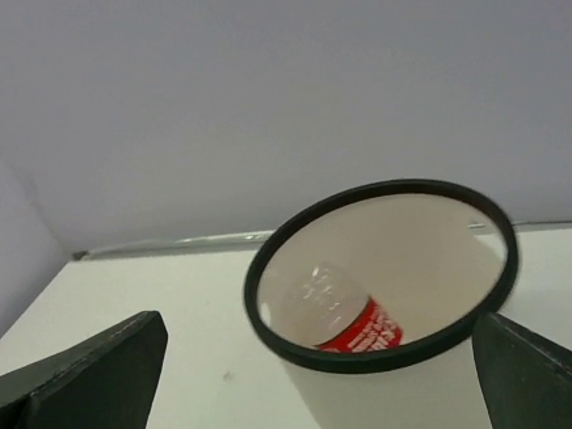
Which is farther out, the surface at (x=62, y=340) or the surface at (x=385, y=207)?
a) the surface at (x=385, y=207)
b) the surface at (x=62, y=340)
b

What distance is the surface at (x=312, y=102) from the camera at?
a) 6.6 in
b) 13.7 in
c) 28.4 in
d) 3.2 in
c

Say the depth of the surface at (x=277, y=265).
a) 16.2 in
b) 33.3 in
a

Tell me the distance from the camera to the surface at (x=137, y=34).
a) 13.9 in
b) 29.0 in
b

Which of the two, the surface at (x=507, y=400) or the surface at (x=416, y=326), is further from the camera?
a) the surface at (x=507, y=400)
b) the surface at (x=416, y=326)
b

